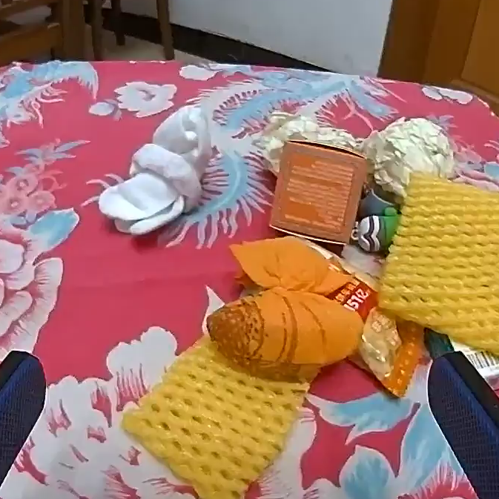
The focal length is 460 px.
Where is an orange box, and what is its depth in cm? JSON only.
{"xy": [319, 182], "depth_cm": 24.0}
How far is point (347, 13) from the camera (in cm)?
147.7
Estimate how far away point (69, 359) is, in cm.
19.8
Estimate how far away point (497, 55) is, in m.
1.375
